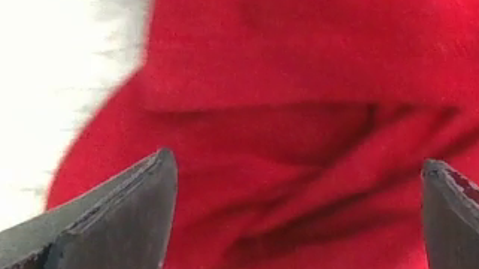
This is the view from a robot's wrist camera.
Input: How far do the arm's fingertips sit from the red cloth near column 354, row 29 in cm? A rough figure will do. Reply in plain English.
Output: 6 centimetres, roughly.
